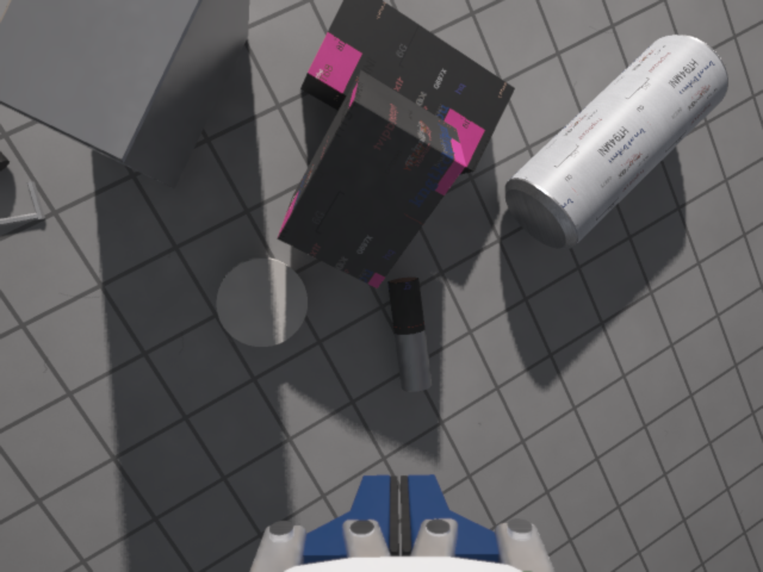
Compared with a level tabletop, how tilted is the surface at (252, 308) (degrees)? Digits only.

0

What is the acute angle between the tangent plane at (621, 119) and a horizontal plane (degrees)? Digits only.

34

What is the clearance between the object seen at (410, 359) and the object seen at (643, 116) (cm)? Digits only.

7.0

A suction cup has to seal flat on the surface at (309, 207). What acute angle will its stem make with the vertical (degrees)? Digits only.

32

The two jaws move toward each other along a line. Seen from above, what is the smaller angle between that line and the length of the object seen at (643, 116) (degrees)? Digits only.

40

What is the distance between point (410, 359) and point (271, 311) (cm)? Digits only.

8.3

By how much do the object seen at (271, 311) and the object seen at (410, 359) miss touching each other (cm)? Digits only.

4.7

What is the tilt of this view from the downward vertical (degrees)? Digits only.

16

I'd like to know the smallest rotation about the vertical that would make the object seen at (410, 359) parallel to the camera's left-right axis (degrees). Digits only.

82

